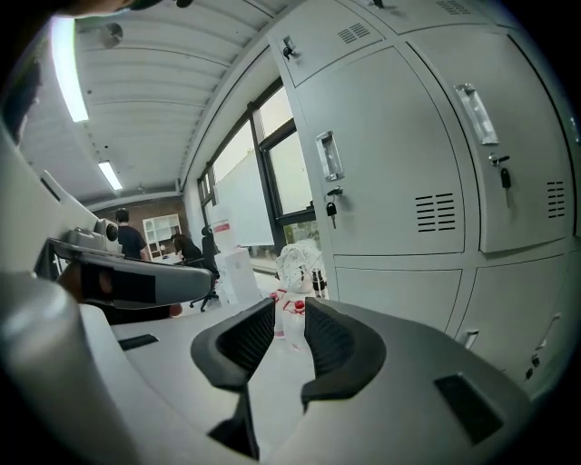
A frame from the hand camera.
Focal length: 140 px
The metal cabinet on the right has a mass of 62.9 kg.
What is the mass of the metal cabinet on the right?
62.9 kg
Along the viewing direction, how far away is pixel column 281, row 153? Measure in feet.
4.2 ft
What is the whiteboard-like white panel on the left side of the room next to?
It is next to the black-framed windows.
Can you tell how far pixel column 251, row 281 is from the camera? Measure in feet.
4.5 ft
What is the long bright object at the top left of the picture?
It is a ceiling light.
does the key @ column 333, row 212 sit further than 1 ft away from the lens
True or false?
False
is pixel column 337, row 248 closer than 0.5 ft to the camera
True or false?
False
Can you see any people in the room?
Yes, there are people in the background on the left.
